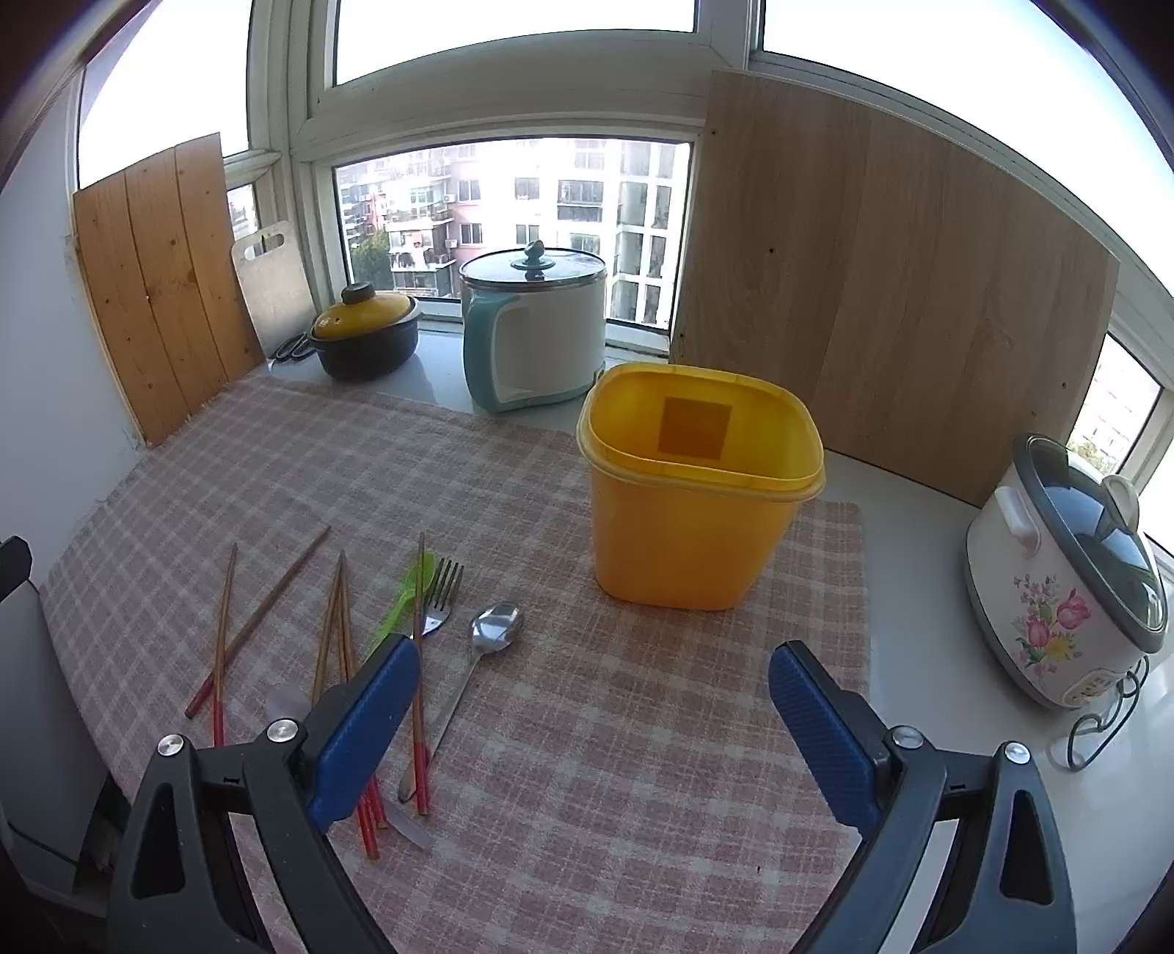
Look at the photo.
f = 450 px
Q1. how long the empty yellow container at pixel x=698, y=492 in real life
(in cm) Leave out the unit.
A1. 17.1

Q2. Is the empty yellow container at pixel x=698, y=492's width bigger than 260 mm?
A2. No

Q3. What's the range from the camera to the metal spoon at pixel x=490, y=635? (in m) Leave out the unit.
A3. 0.303

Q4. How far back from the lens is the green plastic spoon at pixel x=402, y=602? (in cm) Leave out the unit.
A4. 31.3

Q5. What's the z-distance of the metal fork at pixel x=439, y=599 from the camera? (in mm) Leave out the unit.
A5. 323

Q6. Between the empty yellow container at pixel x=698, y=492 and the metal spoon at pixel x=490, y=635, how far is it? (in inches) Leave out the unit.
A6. 6.9

